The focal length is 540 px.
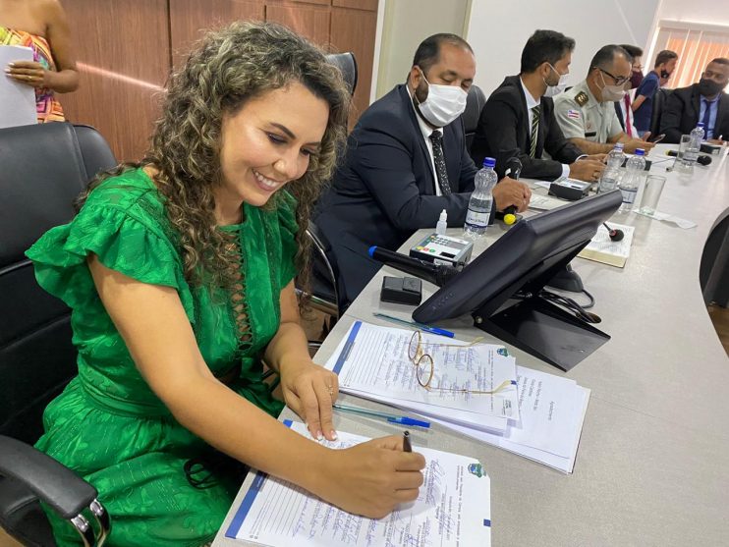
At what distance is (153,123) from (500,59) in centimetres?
476

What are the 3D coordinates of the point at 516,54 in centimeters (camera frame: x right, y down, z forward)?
(144, -208, 510)

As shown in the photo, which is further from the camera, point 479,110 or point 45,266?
point 479,110

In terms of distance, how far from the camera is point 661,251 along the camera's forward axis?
1.83m

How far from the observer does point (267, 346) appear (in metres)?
1.13

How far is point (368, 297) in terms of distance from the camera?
128 cm

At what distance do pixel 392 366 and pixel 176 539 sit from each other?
1.52 feet

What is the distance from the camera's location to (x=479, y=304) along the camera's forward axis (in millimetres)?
1148

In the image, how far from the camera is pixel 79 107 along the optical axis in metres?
2.42

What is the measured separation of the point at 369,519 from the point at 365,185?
4.49ft

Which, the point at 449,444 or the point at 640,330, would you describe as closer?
the point at 449,444

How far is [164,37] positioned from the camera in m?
2.70

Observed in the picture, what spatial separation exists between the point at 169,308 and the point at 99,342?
0.62 feet

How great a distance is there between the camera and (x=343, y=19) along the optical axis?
4262 millimetres

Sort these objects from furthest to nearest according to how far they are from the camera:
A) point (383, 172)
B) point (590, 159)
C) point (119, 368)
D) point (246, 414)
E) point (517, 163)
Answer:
point (590, 159) → point (517, 163) → point (383, 172) → point (119, 368) → point (246, 414)

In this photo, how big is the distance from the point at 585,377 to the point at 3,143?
1138 millimetres

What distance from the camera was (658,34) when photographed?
6664 mm

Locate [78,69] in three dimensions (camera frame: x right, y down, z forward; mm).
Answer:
(-1245, -889, 2332)

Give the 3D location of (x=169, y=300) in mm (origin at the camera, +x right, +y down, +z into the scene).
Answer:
(-299, 41, 823)

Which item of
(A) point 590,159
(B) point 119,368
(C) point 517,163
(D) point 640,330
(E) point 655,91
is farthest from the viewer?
(E) point 655,91

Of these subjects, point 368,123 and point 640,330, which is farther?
point 368,123

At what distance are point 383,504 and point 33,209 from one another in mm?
765

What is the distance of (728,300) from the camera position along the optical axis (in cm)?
325
